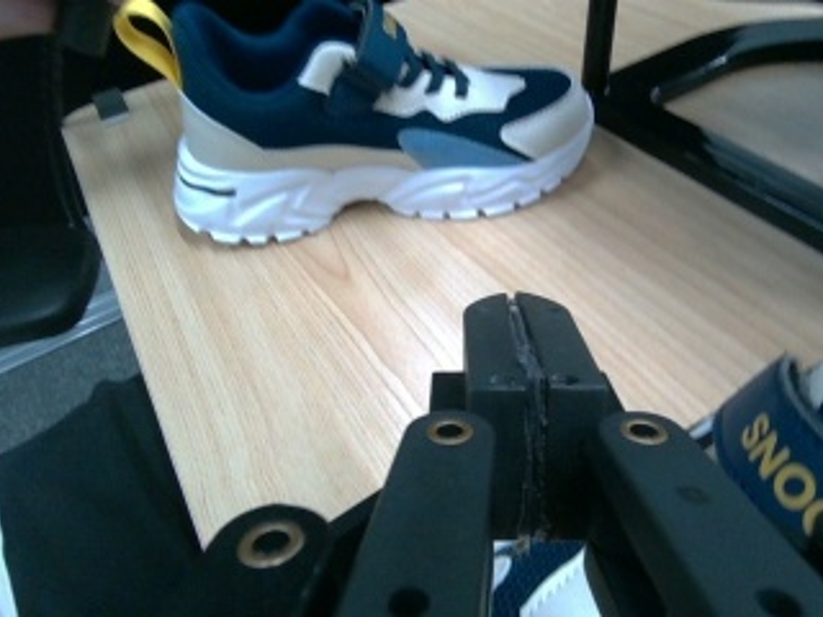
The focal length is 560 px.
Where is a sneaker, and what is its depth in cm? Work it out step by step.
Position in the image: (335, 119)
Endpoints: (183, 122), (592, 122)
Size in pixels = 592 − 183 = 409 px
Real size ≈ 20.1 cm
Distance from the camera = focal length × real size / size in pixels = 560 × 20.1 / 409 = 27.5 cm
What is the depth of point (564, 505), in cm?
8.0
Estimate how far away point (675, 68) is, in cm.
35.9
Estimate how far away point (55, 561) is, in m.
0.26
